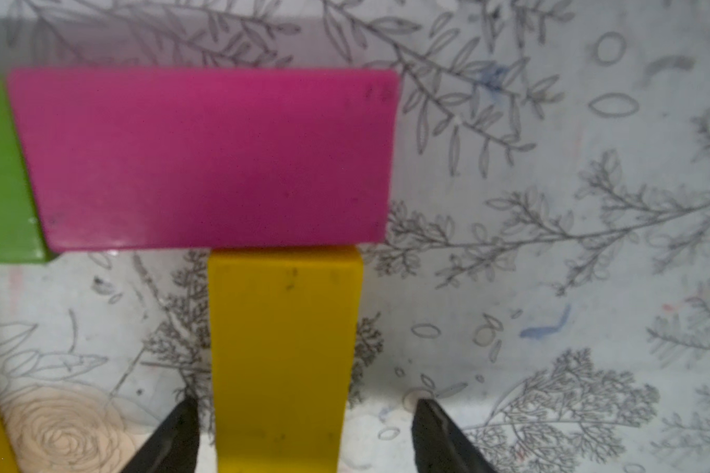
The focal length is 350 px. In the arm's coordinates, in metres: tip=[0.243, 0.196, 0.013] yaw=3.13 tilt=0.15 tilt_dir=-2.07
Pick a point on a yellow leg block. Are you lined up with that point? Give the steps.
Yellow leg block: at (285, 296)
Where the gripper would land: (309, 419)
Error right in the image: about -0.006 m
Error up in the image: about 0.043 m
Image right, in the arm's axes = (cos(yaw), sin(yaw)) = (cos(3.13), sin(3.13)) = (-1.000, 0.012)
Image up, in the arm's axes = (-sin(yaw), cos(yaw)) = (-0.012, -1.000)
Move = error right * image right + error up * image up = -0.006 * (-1.000, 0.012) + 0.043 * (-0.012, -1.000) = (0.005, -0.043) m
Goal = tip + move = (0.243, 0.196) + (0.005, -0.043) = (0.248, 0.153) m
Distance to move = sqrt(0.005^2 + (-0.043)^2) = 0.043 m
Lined up (within 0.02 m)? 0.043 >= 0.02, so no
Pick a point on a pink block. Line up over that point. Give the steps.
Pink block: at (170, 157)
Where the gripper would land: (309, 419)
Error right in the image: about -0.025 m
Error up in the image: about 0.069 m
Image right, in the arm's axes = (cos(yaw), sin(yaw)) = (cos(3.13), sin(3.13)) = (-1.000, 0.012)
Image up, in the arm's axes = (-sin(yaw), cos(yaw)) = (-0.012, -1.000)
Move = error right * image right + error up * image up = -0.025 * (-1.000, 0.012) + 0.069 * (-0.012, -1.000) = (0.024, -0.069) m
Goal = tip + move = (0.243, 0.196) + (0.024, -0.069) = (0.267, 0.127) m
Distance to move = sqrt(0.024^2 + (-0.069)^2) = 0.073 m
Lined up before the move (within 0.02 m)? 0.073 >= 0.02, so no
